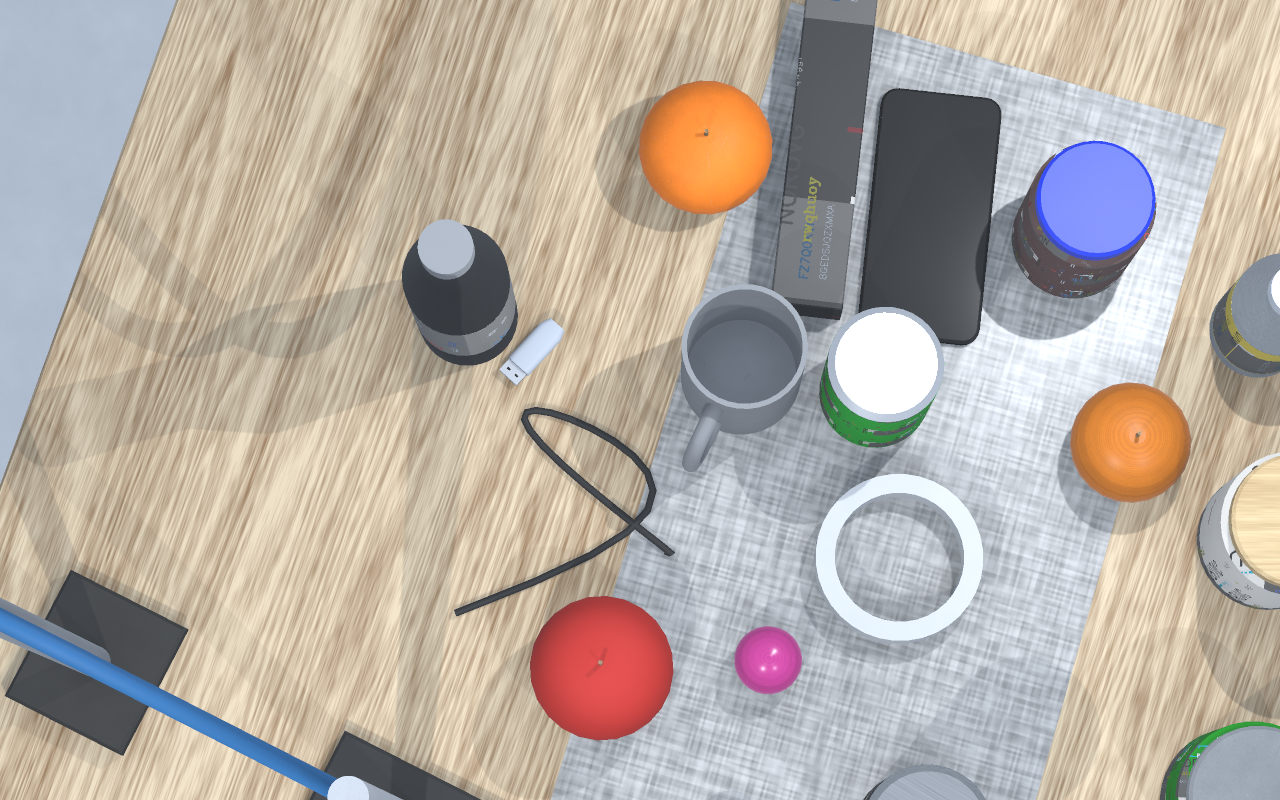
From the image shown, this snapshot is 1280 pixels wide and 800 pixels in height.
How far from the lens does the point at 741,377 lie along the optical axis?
2215 mm

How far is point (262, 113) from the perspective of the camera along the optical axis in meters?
2.25

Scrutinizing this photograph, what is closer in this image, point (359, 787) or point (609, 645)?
point (359, 787)

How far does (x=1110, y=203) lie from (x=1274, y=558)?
8.65 inches

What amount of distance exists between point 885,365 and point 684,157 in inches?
7.10

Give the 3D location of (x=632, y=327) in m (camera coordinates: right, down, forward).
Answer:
(-0.004, -0.043, 2.225)

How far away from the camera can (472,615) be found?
7.222ft

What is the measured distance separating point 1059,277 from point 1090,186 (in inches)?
3.17

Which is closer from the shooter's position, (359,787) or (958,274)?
(359,787)

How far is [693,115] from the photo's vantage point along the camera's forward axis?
2.17 metres

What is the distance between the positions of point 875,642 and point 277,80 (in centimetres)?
49.4

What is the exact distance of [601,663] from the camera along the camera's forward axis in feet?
6.92

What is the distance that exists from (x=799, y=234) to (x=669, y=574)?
0.21m

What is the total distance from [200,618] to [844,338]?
42.3cm

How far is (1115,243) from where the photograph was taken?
2.10 meters

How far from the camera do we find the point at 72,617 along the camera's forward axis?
2188 millimetres

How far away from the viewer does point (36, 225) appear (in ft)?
9.88

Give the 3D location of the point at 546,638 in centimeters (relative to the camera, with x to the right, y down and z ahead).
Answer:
(-5.4, 13.7, 213.8)

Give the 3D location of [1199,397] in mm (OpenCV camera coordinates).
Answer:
(334, -1, 2217)

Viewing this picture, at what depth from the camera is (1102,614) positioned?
7.215ft

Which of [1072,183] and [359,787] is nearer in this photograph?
[359,787]
